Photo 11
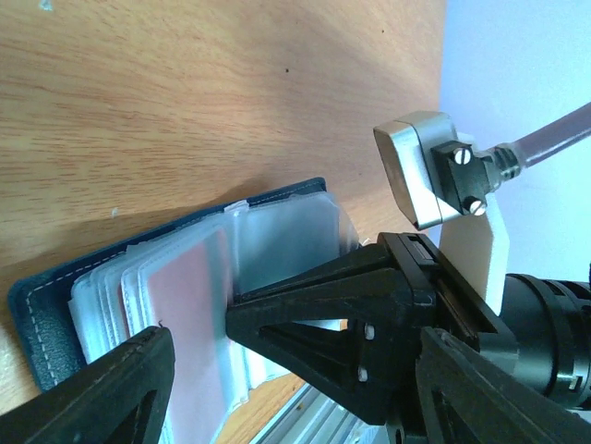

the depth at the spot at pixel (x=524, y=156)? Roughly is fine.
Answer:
12 cm.
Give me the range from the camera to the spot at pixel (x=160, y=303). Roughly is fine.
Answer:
12 cm.
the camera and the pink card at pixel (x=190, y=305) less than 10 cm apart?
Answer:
Nope.
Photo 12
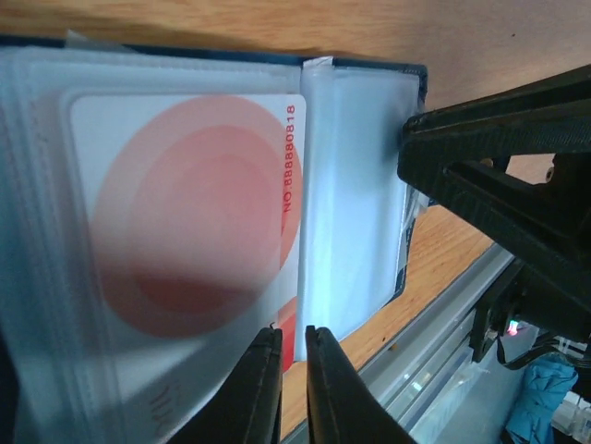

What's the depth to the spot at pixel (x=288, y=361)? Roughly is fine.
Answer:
12 cm.
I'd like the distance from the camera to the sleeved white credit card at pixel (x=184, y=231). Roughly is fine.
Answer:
7 cm.
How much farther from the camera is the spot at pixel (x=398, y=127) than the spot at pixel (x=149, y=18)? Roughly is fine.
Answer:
6 cm.
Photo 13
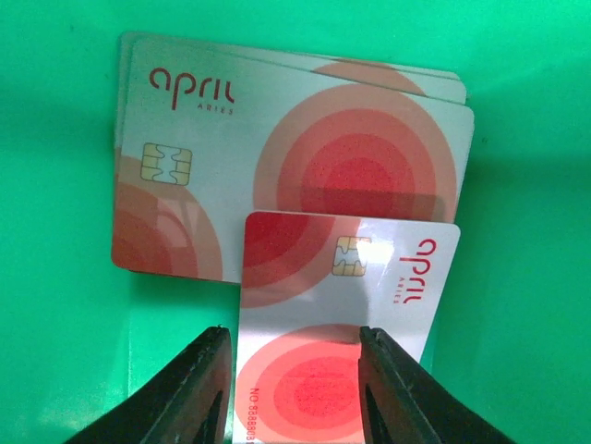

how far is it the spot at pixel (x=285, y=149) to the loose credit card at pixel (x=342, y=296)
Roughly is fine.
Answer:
4 cm.
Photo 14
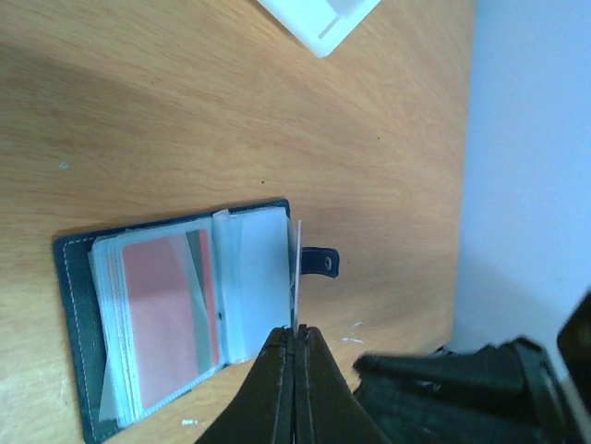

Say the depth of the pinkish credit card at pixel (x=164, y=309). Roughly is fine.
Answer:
19 cm.
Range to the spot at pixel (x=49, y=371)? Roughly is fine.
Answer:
16 cm.
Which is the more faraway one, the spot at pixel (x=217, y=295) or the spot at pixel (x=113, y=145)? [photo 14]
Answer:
The spot at pixel (x=217, y=295).
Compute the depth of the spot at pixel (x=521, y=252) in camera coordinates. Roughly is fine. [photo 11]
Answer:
64 cm.
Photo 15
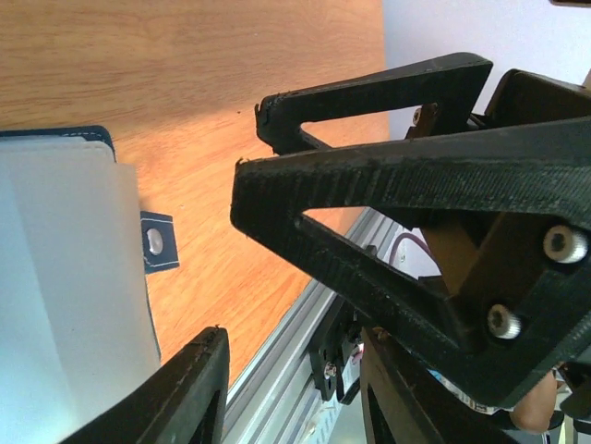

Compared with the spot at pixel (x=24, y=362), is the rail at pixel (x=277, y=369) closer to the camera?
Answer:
Nope.
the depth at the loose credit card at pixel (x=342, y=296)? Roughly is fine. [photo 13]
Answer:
10 cm.
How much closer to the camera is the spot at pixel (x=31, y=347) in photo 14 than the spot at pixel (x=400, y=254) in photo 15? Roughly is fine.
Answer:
48 cm.
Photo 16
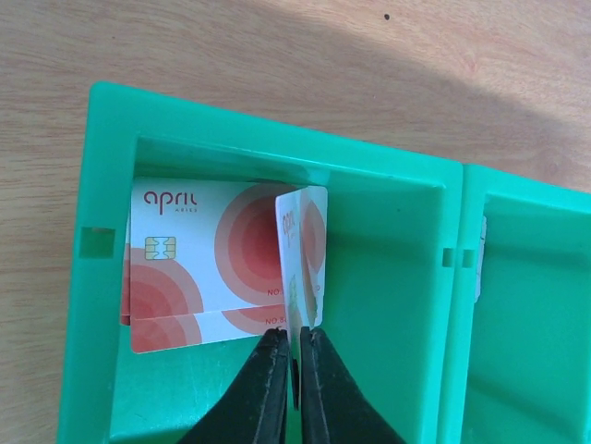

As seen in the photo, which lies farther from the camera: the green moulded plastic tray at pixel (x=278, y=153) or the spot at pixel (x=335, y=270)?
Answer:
The spot at pixel (x=335, y=270).
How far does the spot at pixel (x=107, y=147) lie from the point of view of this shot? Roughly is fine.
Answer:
8 cm.
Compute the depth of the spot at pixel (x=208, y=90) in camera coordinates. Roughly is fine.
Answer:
17 cm.
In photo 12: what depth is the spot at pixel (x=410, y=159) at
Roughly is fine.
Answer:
12 cm.
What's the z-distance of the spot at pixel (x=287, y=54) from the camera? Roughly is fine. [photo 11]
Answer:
20 cm.
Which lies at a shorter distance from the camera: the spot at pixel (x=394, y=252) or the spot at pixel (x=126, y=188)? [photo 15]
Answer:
The spot at pixel (x=126, y=188).
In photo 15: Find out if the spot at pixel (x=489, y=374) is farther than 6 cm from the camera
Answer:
Yep.
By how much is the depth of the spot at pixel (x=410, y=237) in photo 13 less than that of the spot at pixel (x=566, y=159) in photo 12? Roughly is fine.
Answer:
3 cm.
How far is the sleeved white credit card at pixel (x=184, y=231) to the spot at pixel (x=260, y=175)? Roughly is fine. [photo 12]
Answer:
2 cm.
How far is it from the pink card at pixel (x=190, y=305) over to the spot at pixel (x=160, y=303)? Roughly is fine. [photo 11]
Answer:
2 cm.
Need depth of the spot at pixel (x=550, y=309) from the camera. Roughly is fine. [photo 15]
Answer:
7 cm.
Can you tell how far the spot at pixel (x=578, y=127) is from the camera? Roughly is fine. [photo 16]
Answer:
32 cm.
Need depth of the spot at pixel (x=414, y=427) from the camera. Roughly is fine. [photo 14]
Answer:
15 cm.
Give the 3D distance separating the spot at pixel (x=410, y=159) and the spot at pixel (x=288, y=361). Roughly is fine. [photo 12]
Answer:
8 cm.
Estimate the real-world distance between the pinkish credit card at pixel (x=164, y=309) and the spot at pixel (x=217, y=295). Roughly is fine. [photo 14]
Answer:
4 cm.
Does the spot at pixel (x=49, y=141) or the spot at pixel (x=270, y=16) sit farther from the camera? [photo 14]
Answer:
The spot at pixel (x=270, y=16).
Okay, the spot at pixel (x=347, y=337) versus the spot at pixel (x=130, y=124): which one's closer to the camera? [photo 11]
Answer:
The spot at pixel (x=130, y=124).
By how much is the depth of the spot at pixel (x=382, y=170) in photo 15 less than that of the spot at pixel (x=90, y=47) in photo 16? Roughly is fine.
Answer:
8 cm.
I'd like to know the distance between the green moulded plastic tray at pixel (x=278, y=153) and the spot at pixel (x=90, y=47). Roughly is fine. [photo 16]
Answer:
10 cm.
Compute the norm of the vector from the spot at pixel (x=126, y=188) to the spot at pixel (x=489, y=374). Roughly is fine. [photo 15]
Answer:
14 cm.
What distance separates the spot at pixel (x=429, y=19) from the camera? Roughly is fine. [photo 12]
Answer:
14 cm.
